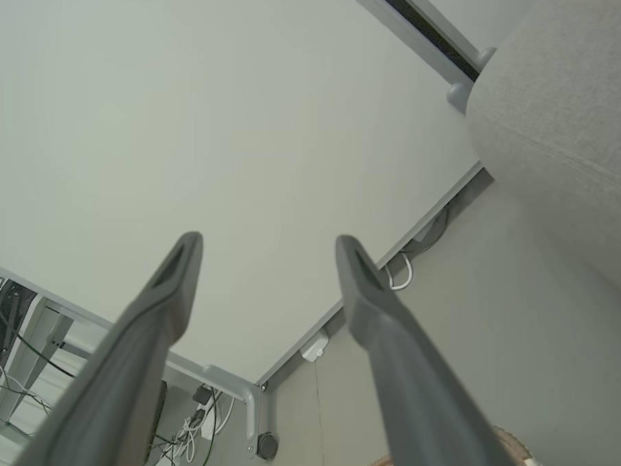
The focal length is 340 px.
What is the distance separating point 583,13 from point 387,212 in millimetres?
525

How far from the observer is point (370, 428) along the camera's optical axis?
0.713 metres

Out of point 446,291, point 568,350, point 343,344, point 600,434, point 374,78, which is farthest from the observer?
point 343,344

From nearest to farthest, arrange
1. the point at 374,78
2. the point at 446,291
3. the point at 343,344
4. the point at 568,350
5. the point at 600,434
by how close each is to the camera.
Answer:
the point at 600,434
the point at 568,350
the point at 374,78
the point at 446,291
the point at 343,344

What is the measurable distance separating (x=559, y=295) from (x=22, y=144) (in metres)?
1.048

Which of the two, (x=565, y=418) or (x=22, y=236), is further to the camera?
(x=22, y=236)

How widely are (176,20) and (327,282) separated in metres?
0.665

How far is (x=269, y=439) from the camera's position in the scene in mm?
920

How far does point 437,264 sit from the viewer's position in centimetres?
81.7

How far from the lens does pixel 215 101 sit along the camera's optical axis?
64.3 cm

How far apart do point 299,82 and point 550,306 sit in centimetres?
58.0

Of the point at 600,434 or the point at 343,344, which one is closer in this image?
the point at 600,434

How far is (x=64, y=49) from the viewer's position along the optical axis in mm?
563

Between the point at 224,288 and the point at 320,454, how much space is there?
1.487ft

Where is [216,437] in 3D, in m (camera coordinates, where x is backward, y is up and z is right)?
(-1.234, -0.775, -0.356)

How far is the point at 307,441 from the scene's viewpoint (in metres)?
0.844

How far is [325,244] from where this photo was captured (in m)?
0.826

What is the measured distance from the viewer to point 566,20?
1.040ft

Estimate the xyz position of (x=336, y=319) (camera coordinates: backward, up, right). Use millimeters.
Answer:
(-1029, -262, 74)

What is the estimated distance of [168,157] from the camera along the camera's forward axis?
26.91 inches

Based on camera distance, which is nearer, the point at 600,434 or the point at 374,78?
the point at 600,434

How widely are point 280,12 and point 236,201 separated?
380mm

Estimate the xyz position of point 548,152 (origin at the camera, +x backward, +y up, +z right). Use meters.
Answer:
(-0.297, 0.068, 0.199)
